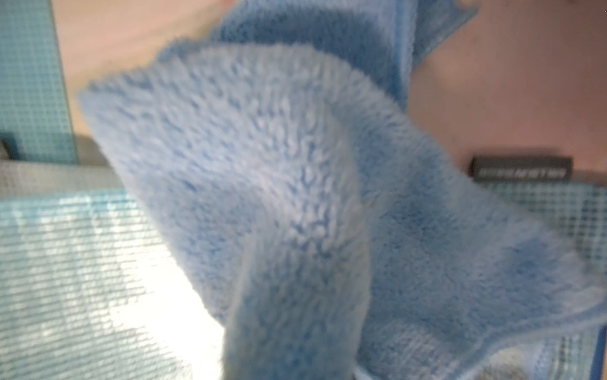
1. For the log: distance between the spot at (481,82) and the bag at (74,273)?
~18 centimeters.
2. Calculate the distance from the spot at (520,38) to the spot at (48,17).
~19 centimeters.
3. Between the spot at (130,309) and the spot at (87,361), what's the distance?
~3 centimeters.
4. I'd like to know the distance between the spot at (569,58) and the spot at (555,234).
~6 centimeters.
